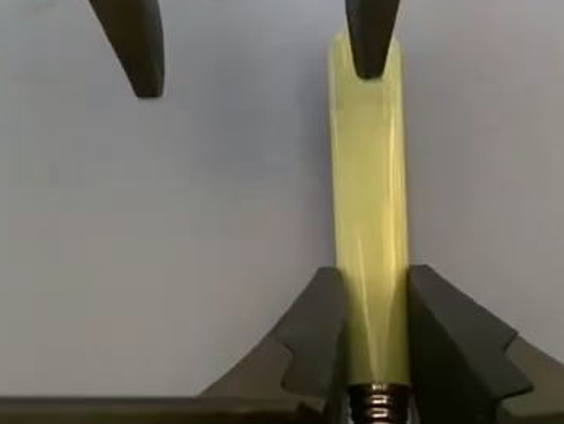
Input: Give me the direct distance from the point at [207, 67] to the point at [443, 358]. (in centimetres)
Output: About 7.8 cm.
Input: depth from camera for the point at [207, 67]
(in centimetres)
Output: 11.7 cm or so.
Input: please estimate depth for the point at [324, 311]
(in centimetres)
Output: 8.2 cm.
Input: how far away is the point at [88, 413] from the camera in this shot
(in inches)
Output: 1.4 in.
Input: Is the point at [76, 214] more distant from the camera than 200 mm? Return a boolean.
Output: False
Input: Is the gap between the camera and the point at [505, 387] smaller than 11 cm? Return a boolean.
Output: True
